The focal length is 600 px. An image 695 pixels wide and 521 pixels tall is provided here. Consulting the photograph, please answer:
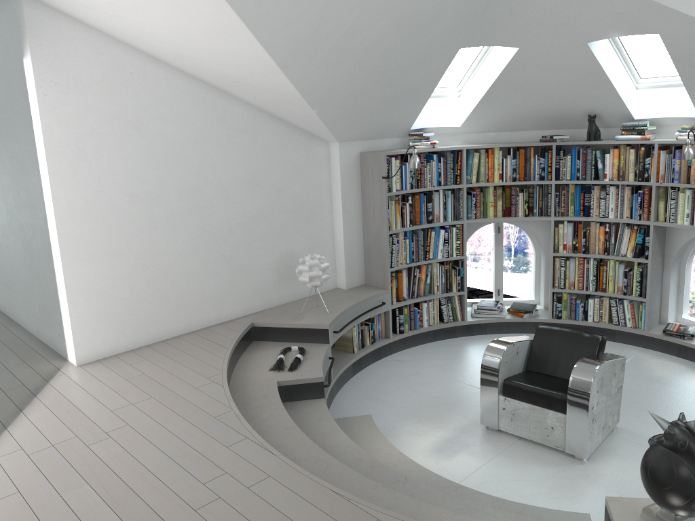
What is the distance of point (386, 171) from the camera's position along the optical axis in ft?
19.0

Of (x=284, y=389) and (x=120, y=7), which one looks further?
(x=284, y=389)

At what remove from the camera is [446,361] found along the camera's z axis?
5.92 meters

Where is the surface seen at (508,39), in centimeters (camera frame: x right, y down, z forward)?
(136, -171, 508)

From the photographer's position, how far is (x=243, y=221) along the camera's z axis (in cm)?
530

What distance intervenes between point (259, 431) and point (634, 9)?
13.3 ft

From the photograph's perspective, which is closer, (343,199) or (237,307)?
(237,307)

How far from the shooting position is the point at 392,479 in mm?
3465

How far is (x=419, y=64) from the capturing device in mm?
4981

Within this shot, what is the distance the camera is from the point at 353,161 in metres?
5.96

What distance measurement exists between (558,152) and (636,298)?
1.65 meters

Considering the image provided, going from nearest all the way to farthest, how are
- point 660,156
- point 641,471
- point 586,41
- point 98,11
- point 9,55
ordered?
1. point 641,471
2. point 98,11
3. point 9,55
4. point 586,41
5. point 660,156

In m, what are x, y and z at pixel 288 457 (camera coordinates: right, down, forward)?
(-0.34, 1.23, 3.43)

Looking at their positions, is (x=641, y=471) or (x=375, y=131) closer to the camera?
(x=641, y=471)

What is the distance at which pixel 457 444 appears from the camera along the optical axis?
445 cm

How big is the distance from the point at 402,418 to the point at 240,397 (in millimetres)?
1407

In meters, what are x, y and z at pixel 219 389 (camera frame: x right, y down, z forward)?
(-0.84, 0.97, 3.95)

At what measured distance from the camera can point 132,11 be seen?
3769 millimetres

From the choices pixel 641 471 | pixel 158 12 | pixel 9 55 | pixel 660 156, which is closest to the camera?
pixel 641 471

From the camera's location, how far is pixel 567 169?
6.13m

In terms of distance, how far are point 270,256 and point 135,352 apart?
148cm

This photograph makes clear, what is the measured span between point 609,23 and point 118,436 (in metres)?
4.61

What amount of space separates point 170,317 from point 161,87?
1.83m
